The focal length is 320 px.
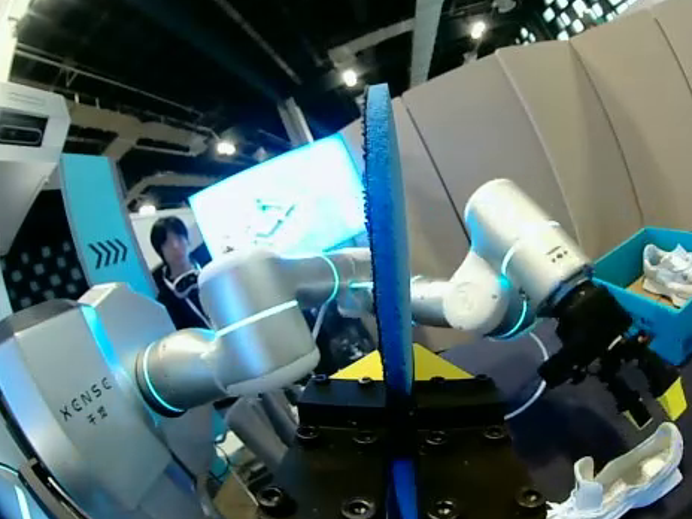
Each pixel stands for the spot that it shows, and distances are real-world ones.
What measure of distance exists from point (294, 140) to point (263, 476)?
15.363 feet

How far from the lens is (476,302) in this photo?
16.63 inches

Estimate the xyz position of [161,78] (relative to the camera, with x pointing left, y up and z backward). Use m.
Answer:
(2.769, 2.409, -3.357)

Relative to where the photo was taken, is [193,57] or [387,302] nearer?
[387,302]

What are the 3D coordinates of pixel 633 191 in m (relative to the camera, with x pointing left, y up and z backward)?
(-2.116, 0.468, -1.570)

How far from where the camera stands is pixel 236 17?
9.804 ft

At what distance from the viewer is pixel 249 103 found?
15.746 feet

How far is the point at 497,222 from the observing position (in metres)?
0.35

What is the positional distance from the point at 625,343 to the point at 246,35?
4747 mm

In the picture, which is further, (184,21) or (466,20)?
(466,20)

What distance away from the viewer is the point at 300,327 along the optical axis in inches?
15.50

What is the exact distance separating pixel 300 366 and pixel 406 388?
32.0 cm

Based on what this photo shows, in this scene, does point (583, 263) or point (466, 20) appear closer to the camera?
point (583, 263)

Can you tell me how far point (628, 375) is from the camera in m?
0.41

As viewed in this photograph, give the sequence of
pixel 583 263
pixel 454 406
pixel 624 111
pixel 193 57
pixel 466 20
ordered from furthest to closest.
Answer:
1. pixel 466 20
2. pixel 193 57
3. pixel 624 111
4. pixel 583 263
5. pixel 454 406

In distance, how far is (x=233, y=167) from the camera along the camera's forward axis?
5057mm

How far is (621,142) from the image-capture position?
149.6 centimetres

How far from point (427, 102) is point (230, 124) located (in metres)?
4.16

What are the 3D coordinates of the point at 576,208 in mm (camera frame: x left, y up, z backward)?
(-1428, 302, -1559)

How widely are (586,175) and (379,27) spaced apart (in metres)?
4.17

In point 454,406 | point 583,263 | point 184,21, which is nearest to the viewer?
point 454,406

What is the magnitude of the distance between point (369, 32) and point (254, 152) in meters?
2.78

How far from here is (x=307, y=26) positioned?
3.63 meters
